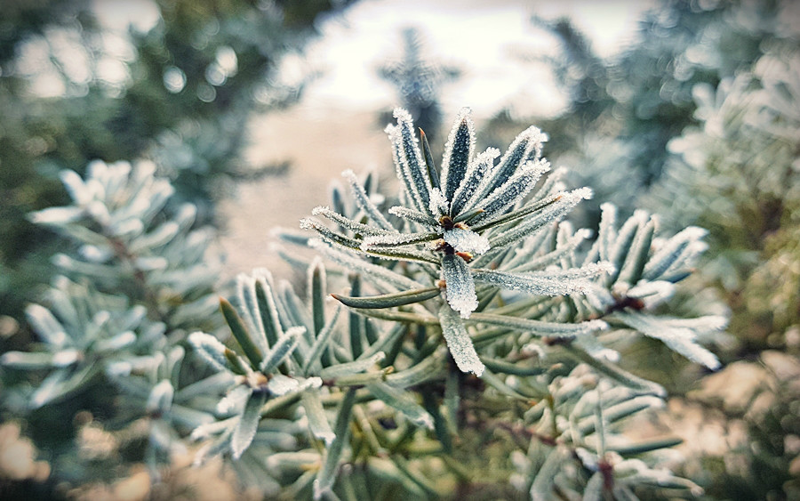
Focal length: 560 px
Operator: Would the frosty plant top near (459, 225) make it through a 100 mm-wide passage?
Robot: yes
Operator: how far away is the frosty plant top near (459, 225) from the camera in this shot
Robot: 93 mm
